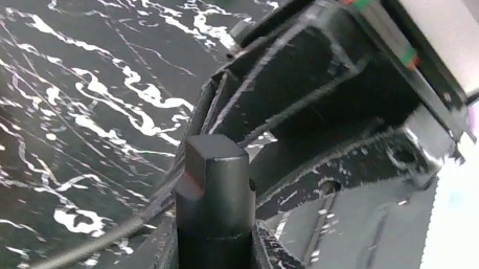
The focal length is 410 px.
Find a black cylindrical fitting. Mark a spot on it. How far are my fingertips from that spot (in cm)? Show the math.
Where the fingertips would meet: at (213, 230), depth ≈ 14.9 cm
Black cylindrical fitting: at (213, 188), depth ≈ 11.5 cm
Forward = object depth - fingertip depth = 11.5 - 14.9 = -3.4 cm
Right of the fingertips ≈ 0.0 cm
Down from the fingertips ≈ -1.6 cm
Total distance = √(forward² + right² + down²) = √((-3.4)² + 0.0² + (-1.6)²) = 3.8 cm
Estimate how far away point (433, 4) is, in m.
0.111
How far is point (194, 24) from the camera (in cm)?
53.7
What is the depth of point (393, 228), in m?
0.462
